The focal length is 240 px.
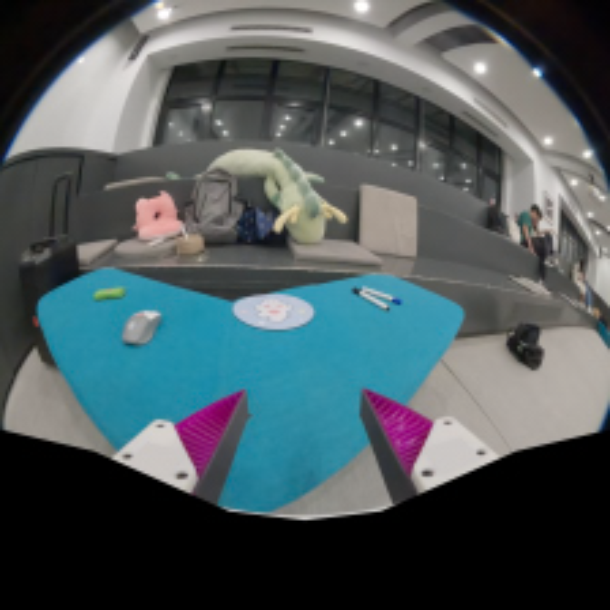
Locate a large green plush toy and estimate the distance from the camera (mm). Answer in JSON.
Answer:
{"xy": [287, 191], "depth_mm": 1180}

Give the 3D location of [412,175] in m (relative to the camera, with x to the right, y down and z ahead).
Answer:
(1.107, -1.326, 2.019)

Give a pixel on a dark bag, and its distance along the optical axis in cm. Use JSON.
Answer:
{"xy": [262, 224], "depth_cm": 123.0}

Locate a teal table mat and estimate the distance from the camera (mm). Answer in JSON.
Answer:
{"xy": [273, 382], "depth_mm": 357}

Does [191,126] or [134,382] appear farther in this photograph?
[191,126]

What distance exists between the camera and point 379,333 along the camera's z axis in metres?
0.535

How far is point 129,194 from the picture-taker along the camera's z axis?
1110mm

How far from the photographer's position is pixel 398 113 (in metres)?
2.410

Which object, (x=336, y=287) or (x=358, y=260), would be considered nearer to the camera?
(x=336, y=287)

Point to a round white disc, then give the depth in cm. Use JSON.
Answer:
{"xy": [273, 311], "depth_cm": 56.8}

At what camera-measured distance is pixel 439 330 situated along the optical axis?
1.919 ft

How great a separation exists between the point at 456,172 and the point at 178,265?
4.192m

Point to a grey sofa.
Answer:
(83, 197)

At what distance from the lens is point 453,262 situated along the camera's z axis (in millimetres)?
1750

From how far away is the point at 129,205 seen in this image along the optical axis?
1139mm

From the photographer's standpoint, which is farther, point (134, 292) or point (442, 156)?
point (442, 156)

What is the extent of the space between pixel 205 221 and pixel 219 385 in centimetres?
107.5

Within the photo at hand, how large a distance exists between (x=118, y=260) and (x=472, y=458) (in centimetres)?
130.2

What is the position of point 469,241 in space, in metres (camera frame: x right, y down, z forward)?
(1.538, -0.590, 1.779)

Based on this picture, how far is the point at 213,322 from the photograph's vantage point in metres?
0.499

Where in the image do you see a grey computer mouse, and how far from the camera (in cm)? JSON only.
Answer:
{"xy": [140, 328], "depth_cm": 38.6}

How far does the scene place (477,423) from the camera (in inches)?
29.26

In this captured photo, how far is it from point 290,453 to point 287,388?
11.7cm
